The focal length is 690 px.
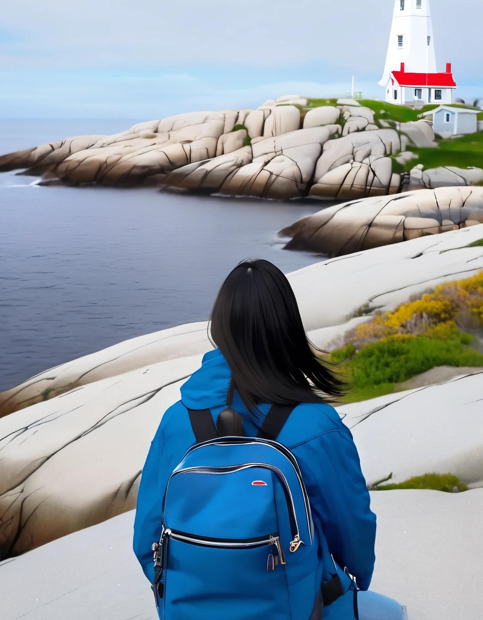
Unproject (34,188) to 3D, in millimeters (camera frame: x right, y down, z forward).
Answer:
(-13505, -7907, 45749)

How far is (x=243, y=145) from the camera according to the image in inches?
1610

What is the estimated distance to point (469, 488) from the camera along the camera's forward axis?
231 inches

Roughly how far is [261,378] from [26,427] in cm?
843

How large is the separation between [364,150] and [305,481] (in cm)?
3450

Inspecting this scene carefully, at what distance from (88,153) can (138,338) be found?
35193mm

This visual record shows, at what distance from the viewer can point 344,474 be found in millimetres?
2342

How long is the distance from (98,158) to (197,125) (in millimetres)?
6561

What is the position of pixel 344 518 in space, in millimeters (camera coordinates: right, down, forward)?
(360, 731, 2367)

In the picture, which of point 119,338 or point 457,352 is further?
point 119,338

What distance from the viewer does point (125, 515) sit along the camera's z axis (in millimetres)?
6963

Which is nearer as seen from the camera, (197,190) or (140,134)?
(197,190)

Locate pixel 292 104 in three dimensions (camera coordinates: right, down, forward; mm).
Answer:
(3155, -12639, 43046)

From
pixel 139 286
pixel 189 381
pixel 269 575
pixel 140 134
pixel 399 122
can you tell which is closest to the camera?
pixel 269 575

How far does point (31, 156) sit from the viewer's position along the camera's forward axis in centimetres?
5129

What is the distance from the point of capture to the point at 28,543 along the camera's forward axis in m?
8.11

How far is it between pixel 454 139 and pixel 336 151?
673 centimetres

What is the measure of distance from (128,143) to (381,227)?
26.9 m

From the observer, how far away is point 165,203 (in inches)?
1450

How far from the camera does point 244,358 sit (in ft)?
7.79

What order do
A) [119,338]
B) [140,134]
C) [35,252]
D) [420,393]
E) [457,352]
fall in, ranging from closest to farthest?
[420,393] < [457,352] < [119,338] < [35,252] < [140,134]

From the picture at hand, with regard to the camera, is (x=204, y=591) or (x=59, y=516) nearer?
(x=204, y=591)

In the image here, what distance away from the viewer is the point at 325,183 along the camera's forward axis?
114 ft
